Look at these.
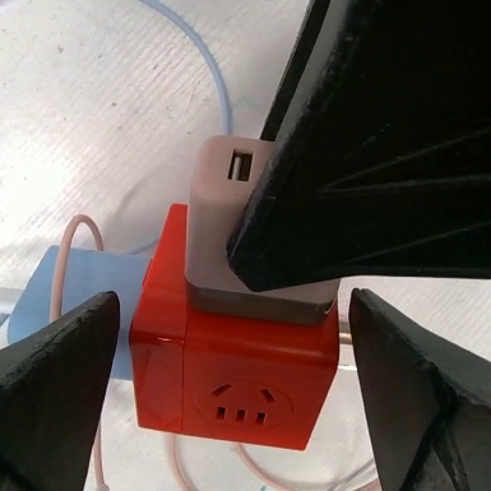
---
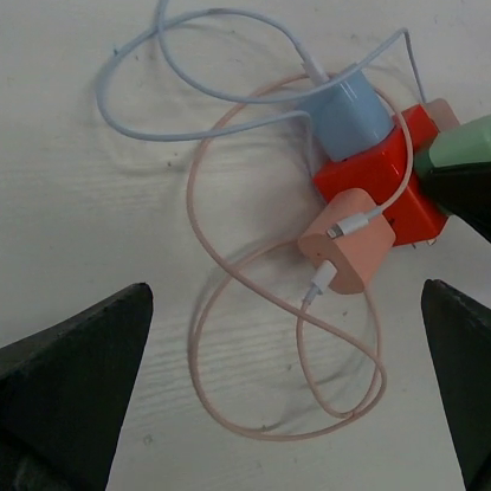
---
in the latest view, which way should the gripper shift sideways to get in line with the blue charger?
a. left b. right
b
